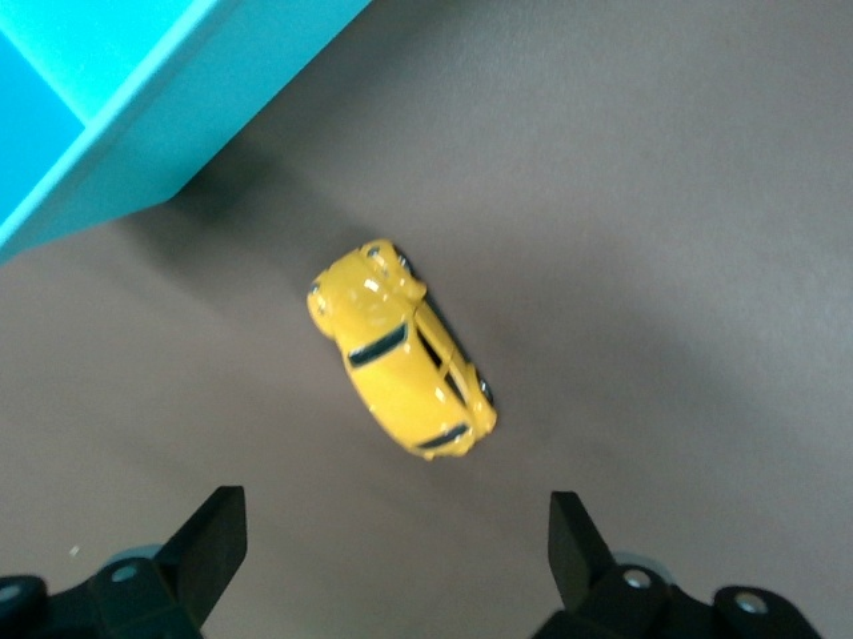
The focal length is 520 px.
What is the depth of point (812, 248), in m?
0.211
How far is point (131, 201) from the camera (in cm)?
19.6
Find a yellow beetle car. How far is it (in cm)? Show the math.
Pixel: (413, 376)
Edge pixels: (340, 258), (463, 453)
Size in pixels = √((463 - 340)² + (453 - 258)²) = 231 px
Actual size ≈ 10.4 cm
Depth = focal length × actual size / size in pixels = 520 × 10.4 / 231 = 23.4 cm
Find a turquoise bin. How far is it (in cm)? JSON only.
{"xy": [123, 93], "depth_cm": 12.4}
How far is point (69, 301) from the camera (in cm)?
25.7
